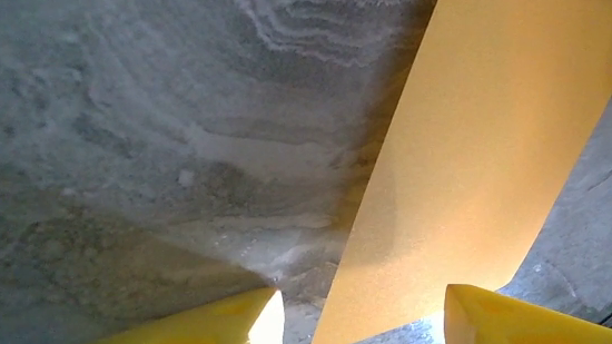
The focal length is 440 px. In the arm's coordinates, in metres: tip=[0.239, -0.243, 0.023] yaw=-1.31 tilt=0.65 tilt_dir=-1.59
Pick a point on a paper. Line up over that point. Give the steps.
Paper: pixel (516, 89)
Where the gripper would land: (332, 275)
Error right in the picture ≈ 0.052 m
Error up in the picture ≈ 0.033 m
Picture right, in the arm's axes = (cos(yaw), sin(yaw)) = (cos(-1.31), sin(-1.31)) = (0.258, -0.966)
Picture up, in the arm's axes = (-sin(yaw), cos(yaw)) = (0.966, 0.258)
Move = error right · picture right + error up · picture up = 0.052 · (0.258, -0.966) + 0.033 · (0.966, 0.258) = (0.045, -0.042) m
New position = tip + move = (0.239, -0.243) + (0.045, -0.042) = (0.284, -0.285) m
Length of the move = √(0.045² + (-0.042)²) = 0.062 m
Lined up before moving (within 0.02 m)? 0.062 ≥ 0.02, so no
